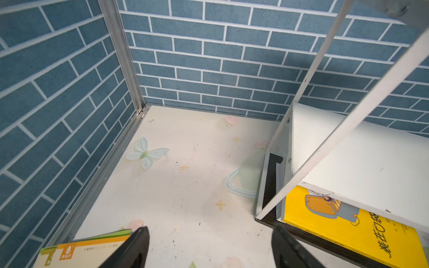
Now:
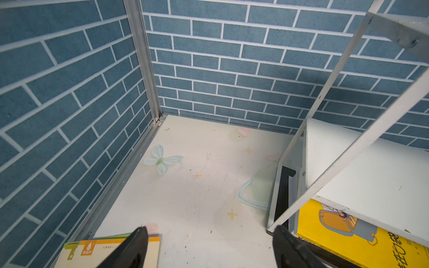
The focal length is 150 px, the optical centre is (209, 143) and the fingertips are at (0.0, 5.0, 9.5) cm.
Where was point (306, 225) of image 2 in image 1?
[293, 211]
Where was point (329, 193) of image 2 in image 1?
[315, 178]
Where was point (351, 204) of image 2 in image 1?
[336, 189]
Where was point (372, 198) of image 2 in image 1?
[356, 181]
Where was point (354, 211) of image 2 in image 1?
[339, 195]
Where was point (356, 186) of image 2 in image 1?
[341, 170]
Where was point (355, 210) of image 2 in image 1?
[339, 193]
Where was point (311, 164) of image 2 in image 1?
[297, 150]
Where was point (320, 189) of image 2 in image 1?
[305, 175]
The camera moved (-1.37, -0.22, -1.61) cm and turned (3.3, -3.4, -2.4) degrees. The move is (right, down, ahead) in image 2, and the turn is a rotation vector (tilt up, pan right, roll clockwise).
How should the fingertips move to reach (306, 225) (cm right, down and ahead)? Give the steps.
In image 1: (293, 211)
Lens distortion: small
Corrected for the turn = (293, 211) rotated by (-3.3, 3.4, 2.4) degrees = (305, 228)
Disparity in y = 228 - 225 = 3 px, too small to triangulate
Depth by eye ~ 26.6 cm
Right of the camera ~ 17.3 cm
Down from the camera ~ 13.7 cm
Offset = (right, down, depth) - fingertips = (17.3, 13.7, 26.6) - (0.0, 5.0, 9.5) = (17.3, 8.7, 17.1) cm
Between the fingers? no
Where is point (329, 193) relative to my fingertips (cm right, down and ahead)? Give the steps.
In image 1: (315, 178)
Lens distortion: small
Corrected for the turn = (315, 178) rotated by (-3.3, 3.4, 2.4) degrees = (329, 194)
Disparity in y = 194 - 193 = 1 px, too small to triangulate
Depth by eye ~ 21.9 cm
Right of the camera ~ 17.6 cm
Down from the camera ~ 6.8 cm
Offset = (right, down, depth) - fingertips = (17.6, 6.8, 21.9) - (0.0, 5.0, 9.5) = (17.6, 1.8, 12.4) cm
Between the fingers? no
